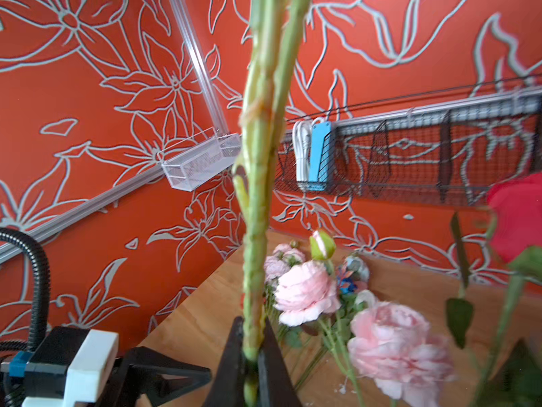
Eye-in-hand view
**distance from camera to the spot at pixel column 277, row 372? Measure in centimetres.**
6.6

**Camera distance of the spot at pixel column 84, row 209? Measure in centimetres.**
59.7

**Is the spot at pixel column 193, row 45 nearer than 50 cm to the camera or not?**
No.

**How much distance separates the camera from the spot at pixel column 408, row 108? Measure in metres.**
0.506

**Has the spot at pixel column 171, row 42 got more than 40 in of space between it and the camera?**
No.

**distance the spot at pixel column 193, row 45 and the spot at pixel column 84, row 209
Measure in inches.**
24.8

